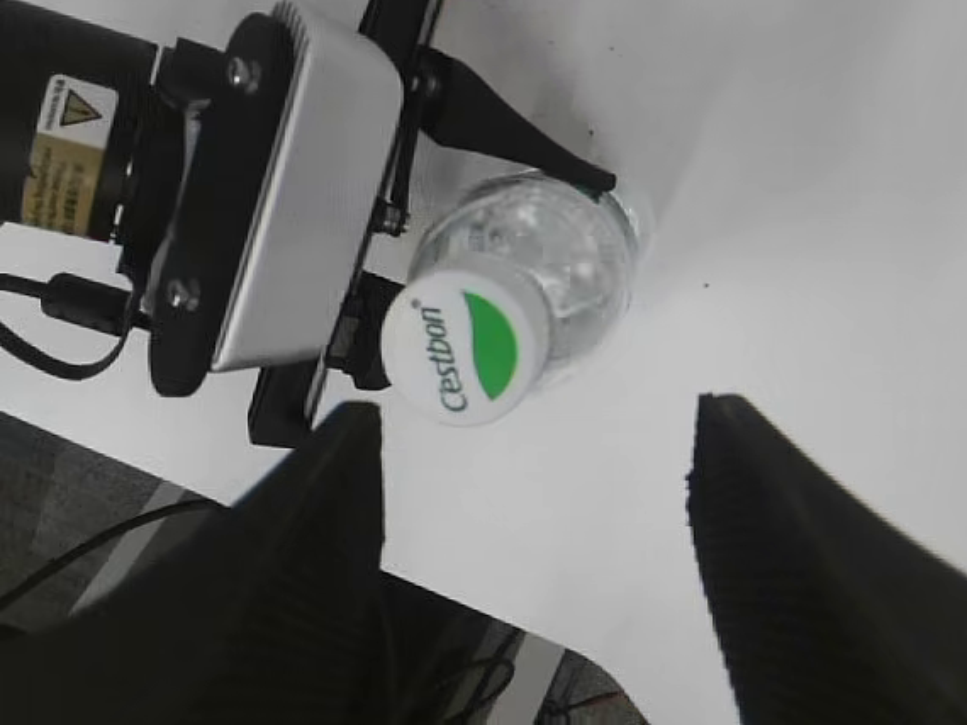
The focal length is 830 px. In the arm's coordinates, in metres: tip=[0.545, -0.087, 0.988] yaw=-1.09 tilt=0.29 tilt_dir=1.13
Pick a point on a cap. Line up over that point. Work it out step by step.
Cap: pixel (465, 347)
Where the gripper would land: (606, 296)
Error right in the picture ≈ -0.020 m
Error up in the picture ≈ 0.007 m, ignoring height (the point only appears below the landing spot because of the viewpoint)
Picture right, in the arm's axes = (cos(yaw), sin(yaw)) = (cos(-1.09), sin(-1.09)) = (0.462, -0.887)
Picture up, in the arm's axes = (-sin(yaw), cos(yaw)) = (0.887, 0.462)
Move = error right × picture right + error up × picture up = -0.020 × (0.462, -0.887) + 0.007 × (0.887, 0.462) = (-0.003, 0.021) m
Goal = tip + move = (0.545, -0.087) + (-0.003, 0.021) = (0.542, -0.066) m
Length of the move = √((-0.003)² + 0.021²) = 0.021 m
Lined up to begin with (within 0.02 m)? 0.021 ≥ 0.02, so no
